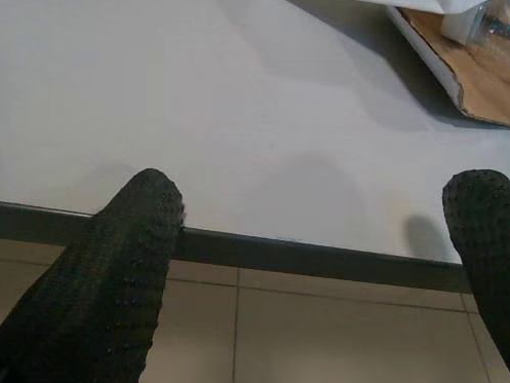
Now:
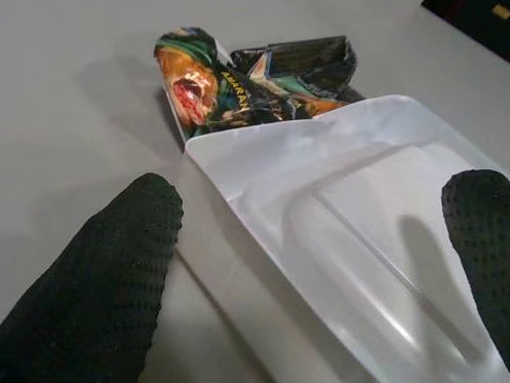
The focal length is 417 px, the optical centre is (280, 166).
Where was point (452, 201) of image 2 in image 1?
on the gripper
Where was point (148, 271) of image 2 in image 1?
on the gripper
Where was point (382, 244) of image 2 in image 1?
out of view
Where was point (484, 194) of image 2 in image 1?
on the gripper
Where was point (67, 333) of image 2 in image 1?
on the gripper
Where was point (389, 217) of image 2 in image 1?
out of view
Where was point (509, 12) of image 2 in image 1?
out of view
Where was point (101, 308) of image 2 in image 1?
on the gripper
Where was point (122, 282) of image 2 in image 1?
on the gripper
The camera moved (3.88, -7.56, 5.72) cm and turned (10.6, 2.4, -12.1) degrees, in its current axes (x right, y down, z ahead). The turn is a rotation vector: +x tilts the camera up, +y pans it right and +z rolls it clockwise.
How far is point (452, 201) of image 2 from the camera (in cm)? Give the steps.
Match in image 1: it moves with the camera, so can't triangulate
Estimated depth ≈ 9.7 cm
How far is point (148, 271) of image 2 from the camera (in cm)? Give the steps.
Match in image 1: it moves with the camera, so can't triangulate
Estimated depth ≈ 7.8 cm
